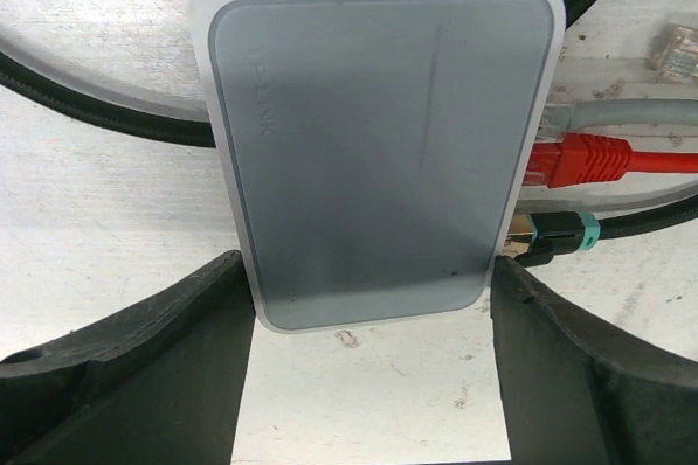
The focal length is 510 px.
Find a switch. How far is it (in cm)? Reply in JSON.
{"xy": [380, 153], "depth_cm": 11.1}
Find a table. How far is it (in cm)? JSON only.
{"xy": [35, 223], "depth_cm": 15.4}
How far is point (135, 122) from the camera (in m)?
0.133
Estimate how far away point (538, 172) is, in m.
0.135
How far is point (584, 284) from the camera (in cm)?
18.9
